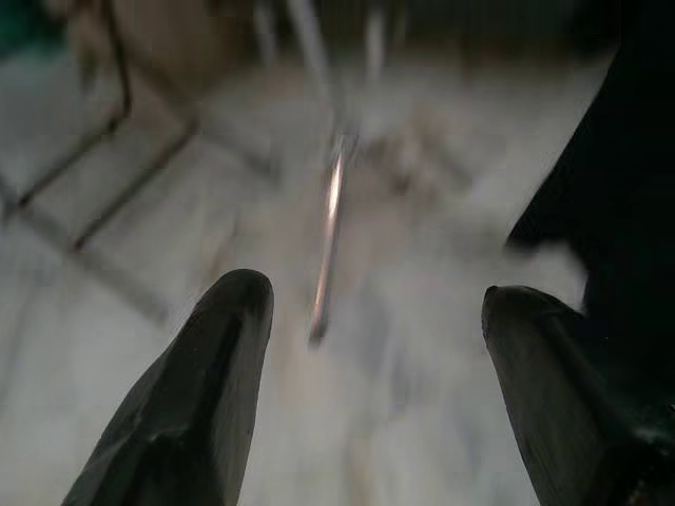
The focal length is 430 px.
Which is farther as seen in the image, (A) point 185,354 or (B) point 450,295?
(B) point 450,295

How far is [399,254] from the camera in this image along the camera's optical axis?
0.872 meters

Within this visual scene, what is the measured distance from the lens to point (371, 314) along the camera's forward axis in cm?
82.1

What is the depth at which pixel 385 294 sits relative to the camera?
83.5cm

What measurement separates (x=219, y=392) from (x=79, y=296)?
39.47 inches

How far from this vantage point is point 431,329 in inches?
31.37

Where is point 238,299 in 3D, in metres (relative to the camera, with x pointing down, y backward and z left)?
(0.009, -0.081, 0.020)

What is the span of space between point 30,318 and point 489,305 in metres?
1.052

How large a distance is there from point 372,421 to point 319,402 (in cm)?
10.0

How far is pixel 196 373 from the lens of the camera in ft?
0.202

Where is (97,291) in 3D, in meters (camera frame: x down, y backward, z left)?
(0.083, -0.901, 0.520)

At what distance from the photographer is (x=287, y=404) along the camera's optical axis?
0.762 meters

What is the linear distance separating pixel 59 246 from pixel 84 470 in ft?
3.671

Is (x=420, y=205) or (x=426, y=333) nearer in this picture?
(x=426, y=333)

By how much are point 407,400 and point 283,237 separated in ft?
1.362

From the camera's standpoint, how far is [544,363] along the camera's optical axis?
7.2cm

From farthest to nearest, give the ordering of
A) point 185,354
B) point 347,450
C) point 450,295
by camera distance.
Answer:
1. point 450,295
2. point 347,450
3. point 185,354

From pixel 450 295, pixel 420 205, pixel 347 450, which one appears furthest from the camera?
pixel 420 205

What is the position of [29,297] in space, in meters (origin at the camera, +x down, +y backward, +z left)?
(0.098, -0.915, 0.678)

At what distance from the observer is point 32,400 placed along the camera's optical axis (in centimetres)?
80.9

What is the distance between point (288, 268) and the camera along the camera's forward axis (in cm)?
88.4

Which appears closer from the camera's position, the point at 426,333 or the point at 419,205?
the point at 426,333

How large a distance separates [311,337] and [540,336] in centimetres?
75.9
